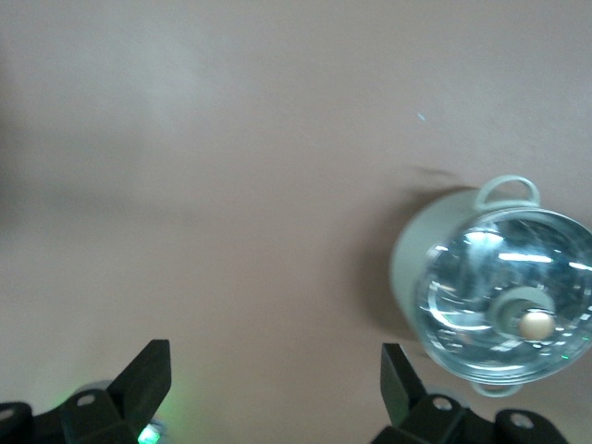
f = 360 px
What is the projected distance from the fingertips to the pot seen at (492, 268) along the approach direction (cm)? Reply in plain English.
Depth-wise, along the approach, the pot seen at (492, 268) lies in front of the fingers by 27.8 centimeters.
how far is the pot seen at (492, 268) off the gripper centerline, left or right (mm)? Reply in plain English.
The left-right offset of the pot seen at (492, 268) with respect to the end effector is 250 millimeters to the right.
